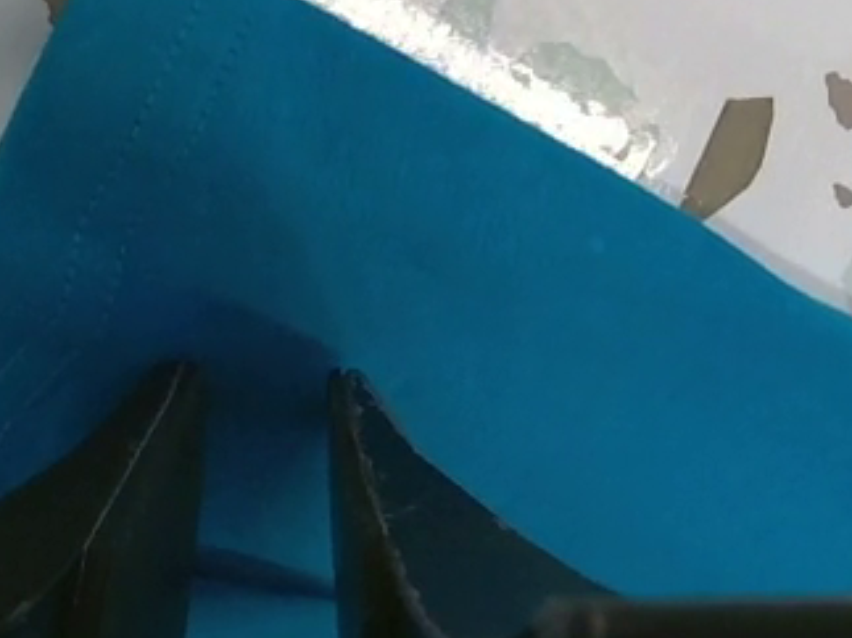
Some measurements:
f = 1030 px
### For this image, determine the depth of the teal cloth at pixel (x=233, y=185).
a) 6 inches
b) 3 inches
a) 6 inches

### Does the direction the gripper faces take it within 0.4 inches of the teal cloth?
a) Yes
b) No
b) No

